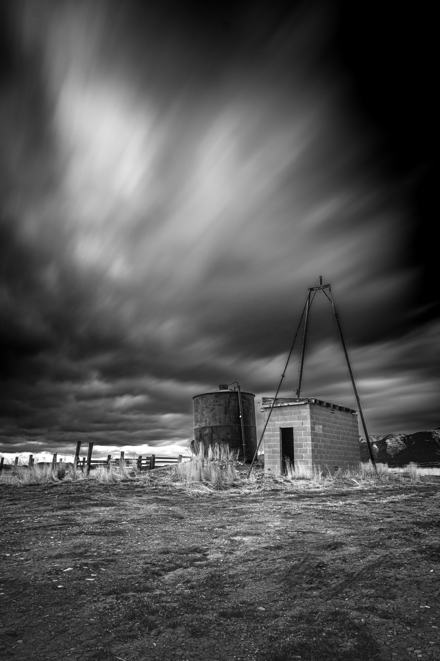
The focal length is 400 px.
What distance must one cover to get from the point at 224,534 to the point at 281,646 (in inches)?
156

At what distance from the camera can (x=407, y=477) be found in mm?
17562

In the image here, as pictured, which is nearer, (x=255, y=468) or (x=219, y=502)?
(x=219, y=502)

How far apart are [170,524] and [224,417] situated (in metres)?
15.4

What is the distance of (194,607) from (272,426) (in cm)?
1445

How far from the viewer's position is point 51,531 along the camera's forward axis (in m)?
7.00

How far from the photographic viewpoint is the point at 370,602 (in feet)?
11.7

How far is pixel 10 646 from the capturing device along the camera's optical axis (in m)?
2.84

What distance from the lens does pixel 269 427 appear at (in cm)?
1775

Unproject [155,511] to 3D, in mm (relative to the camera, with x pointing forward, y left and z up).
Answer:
(9188, 1481, -4118)

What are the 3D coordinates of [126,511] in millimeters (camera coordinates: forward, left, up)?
(9211, 2147, -4129)

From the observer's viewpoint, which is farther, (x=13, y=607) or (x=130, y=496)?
(x=130, y=496)

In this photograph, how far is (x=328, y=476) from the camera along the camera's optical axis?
15609 millimetres

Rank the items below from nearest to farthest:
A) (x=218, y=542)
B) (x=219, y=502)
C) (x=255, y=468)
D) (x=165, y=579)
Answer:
(x=165, y=579), (x=218, y=542), (x=219, y=502), (x=255, y=468)

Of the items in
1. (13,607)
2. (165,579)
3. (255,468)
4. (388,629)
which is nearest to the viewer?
(388,629)

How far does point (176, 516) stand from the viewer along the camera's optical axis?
8453 millimetres

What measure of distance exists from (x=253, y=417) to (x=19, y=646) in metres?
22.1

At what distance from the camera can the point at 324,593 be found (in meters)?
3.85

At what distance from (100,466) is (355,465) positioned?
12.6 meters

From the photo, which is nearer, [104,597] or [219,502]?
[104,597]

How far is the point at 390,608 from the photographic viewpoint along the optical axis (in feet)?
11.2

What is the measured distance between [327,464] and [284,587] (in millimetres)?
14074

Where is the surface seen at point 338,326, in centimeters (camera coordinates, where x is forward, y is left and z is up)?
(1819, -536, 17)
